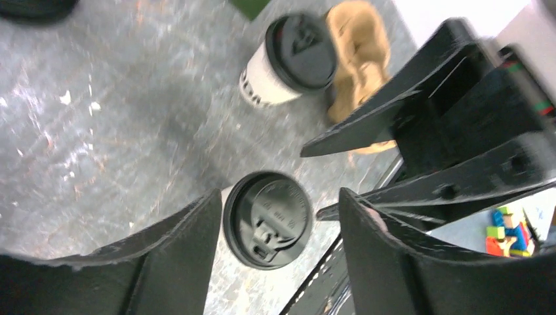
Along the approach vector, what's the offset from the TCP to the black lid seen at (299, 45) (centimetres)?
19.4cm.
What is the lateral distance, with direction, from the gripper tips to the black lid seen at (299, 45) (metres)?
0.021m to the right.
